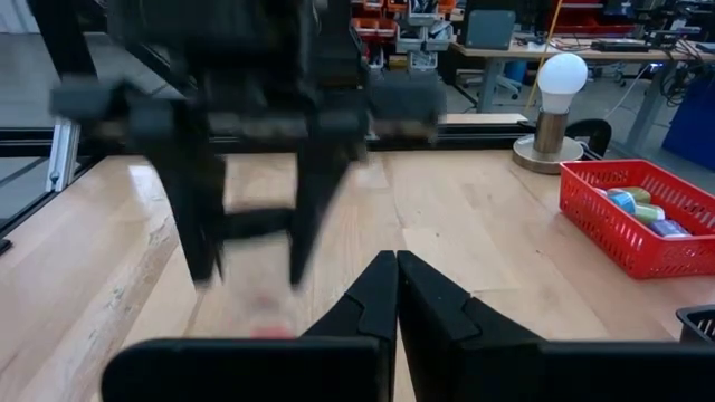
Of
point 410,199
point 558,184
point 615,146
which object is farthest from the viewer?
point 615,146

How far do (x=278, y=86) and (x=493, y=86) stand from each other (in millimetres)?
2597

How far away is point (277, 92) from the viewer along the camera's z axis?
0.540 feet

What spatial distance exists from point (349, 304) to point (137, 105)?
151 mm

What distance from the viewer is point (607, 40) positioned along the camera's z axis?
7.032 feet

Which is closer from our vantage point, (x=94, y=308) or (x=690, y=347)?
(x=690, y=347)

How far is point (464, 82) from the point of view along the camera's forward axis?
3.545 meters

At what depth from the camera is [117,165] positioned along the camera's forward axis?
51.7cm

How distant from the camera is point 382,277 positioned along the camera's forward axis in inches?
3.35

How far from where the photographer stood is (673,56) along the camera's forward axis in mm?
1988

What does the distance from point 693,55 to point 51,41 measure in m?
2.781

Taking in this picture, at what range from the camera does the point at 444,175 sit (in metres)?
0.509

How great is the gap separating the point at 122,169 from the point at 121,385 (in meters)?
0.572

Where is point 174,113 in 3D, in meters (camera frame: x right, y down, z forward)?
(-0.084, -0.041, 0.164)

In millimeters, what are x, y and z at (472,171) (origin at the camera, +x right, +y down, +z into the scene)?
(163, -45, 524)

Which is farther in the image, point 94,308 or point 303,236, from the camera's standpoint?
point 94,308

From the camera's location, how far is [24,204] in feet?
1.412

